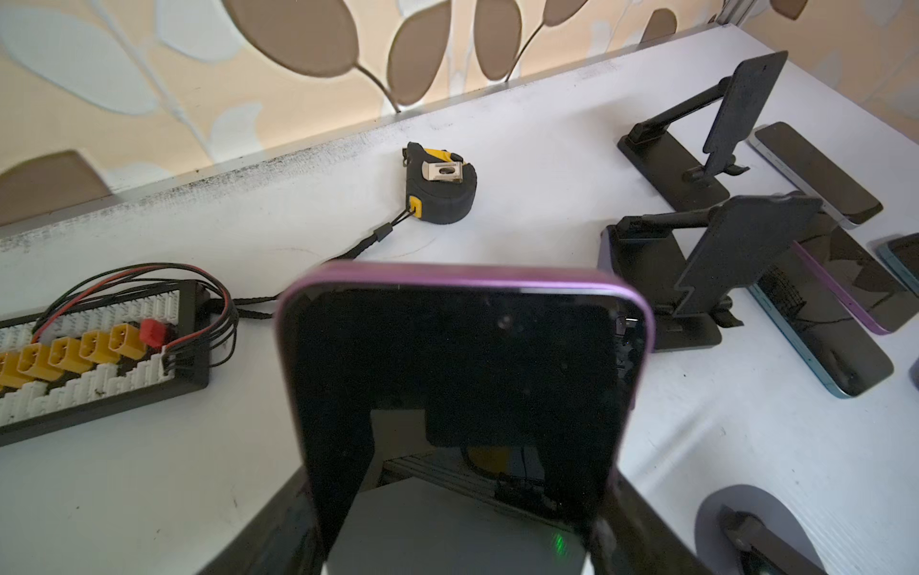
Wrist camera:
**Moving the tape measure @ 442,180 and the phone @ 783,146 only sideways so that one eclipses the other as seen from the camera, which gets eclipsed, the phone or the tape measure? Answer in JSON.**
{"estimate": "the phone"}

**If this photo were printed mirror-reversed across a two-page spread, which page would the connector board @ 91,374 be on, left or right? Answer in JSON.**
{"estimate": "right"}

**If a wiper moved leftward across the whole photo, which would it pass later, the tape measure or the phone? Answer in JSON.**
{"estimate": "the tape measure"}

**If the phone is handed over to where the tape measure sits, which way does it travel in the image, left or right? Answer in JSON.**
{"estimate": "left"}

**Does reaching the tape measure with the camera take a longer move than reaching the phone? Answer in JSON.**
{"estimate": "no"}

